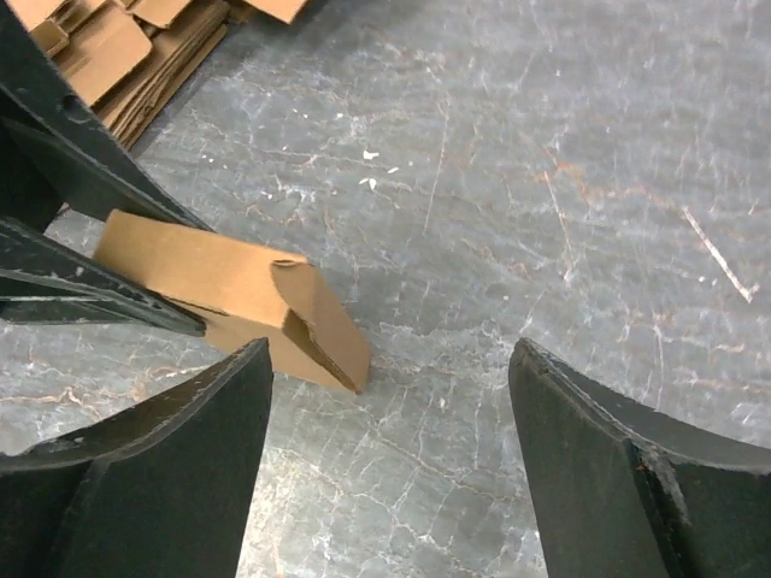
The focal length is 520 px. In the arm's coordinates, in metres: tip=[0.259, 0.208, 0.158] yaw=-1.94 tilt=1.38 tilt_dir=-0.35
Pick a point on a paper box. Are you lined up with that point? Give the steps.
Paper box: at (242, 283)
Spot straight below the gripper: (415, 450)
Offset right in the image: about -0.052 m
Offset up in the image: about 0.031 m
Image right, in the arm's axes = (cos(yaw), sin(yaw)) = (cos(-1.94), sin(-1.94)) = (-0.361, -0.933)
Image up, in the arm's axes = (-sin(yaw), cos(yaw)) = (0.933, -0.361)
Move = offset right * image right + offset up * image up = -0.052 * (-0.361, -0.933) + 0.031 * (0.933, -0.361) = (0.048, 0.037) m
Target = tip + move = (0.259, 0.208) + (0.048, 0.037) = (0.307, 0.245) m
Distance to move = sqrt(0.048^2 + 0.037^2) = 0.061 m
Lined up (within 0.02 m)? 0.061 >= 0.02, so no
